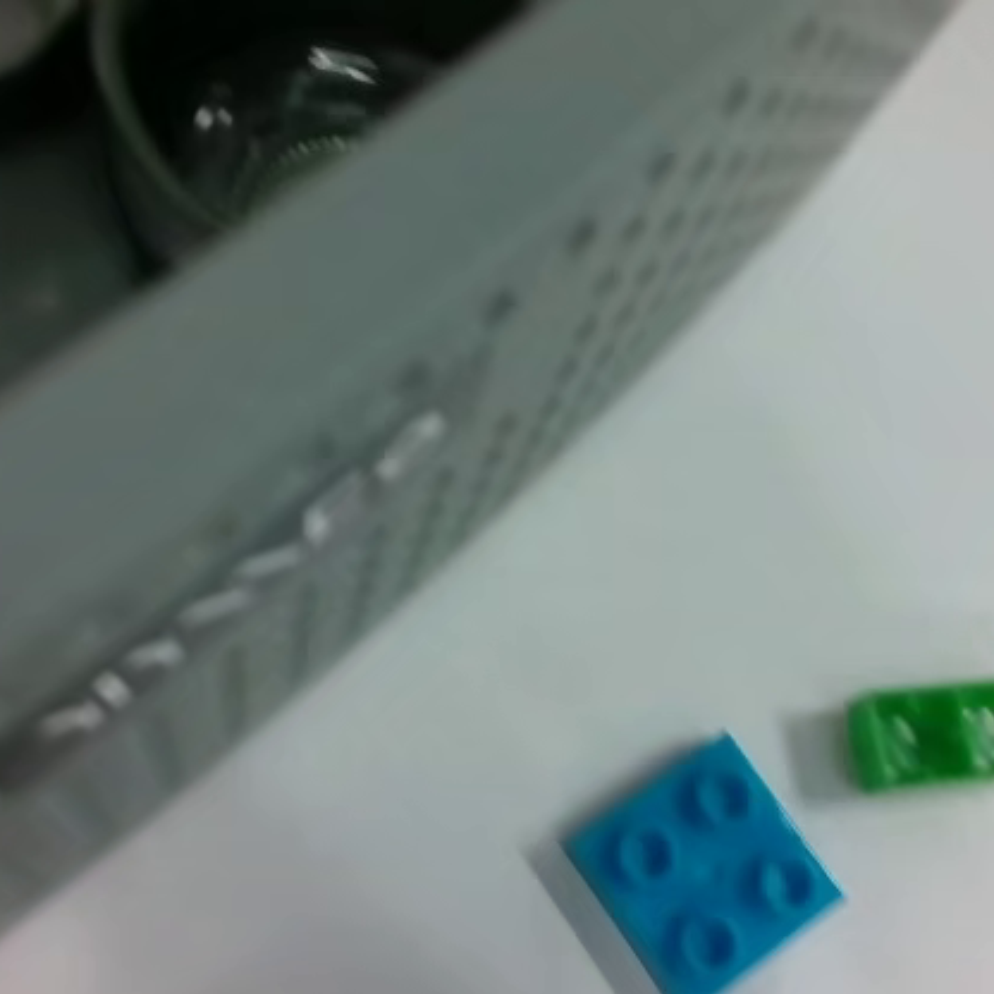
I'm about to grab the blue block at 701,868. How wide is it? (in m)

I'd put it at 0.032 m.

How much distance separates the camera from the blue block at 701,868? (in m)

Roughly 0.230 m from the viewpoint.

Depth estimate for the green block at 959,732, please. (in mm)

Its depth is about 240 mm.

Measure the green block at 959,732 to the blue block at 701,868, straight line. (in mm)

Just about 50 mm.

